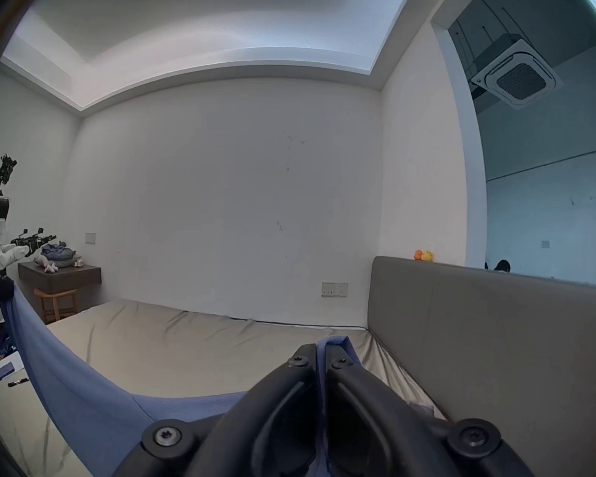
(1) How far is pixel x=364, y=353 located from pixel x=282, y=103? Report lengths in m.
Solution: Around 1.72 m.
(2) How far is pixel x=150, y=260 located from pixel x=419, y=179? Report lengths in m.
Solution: Around 1.81 m.
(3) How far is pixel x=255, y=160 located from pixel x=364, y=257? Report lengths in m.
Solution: Around 1.00 m.
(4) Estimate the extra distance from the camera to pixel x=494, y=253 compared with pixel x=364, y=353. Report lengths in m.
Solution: Around 2.86 m.
